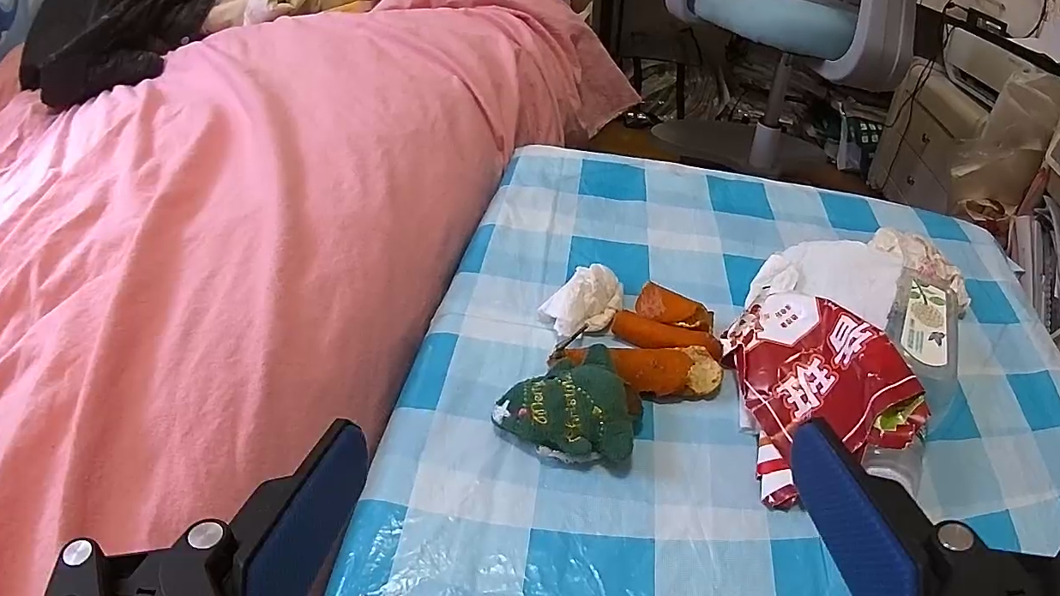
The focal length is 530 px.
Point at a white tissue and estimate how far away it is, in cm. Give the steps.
Pixel: (585, 298)
Opposite edges: (563, 285), (608, 328)
Apparent span = sqrt((608 - 563)^2 + (328 - 285)^2) = 62 px
Actual span ≈ 3.7 cm
Distance from the camera = focal length * actual span / apparent span = 530 * 3.7 / 62 = 31.6 cm
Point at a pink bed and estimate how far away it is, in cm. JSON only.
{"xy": [177, 251], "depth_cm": 25.7}
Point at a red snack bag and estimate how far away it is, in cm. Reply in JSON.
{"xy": [825, 376], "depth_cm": 24.7}
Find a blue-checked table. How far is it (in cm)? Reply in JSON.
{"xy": [606, 586], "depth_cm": 19.6}
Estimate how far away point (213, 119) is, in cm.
38.8
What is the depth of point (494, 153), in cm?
45.8
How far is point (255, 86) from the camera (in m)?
0.432
